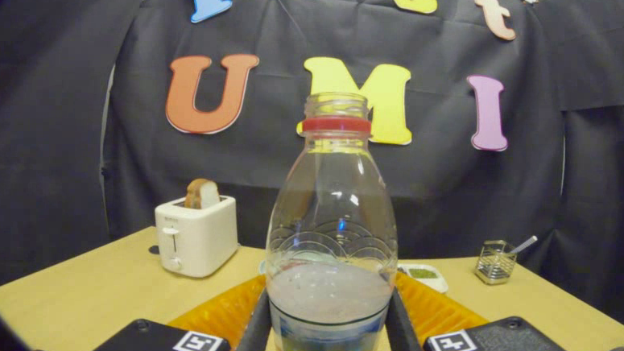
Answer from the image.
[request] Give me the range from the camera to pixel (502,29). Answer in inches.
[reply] Roughly 28.1 in
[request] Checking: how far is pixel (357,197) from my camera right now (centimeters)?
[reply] Roughly 10.3 cm
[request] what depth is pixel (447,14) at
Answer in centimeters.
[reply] Roughly 73.7 cm
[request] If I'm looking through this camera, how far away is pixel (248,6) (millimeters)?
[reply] Roughly 747 mm
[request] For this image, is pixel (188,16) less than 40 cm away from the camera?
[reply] No
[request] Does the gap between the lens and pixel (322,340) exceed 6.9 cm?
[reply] Yes
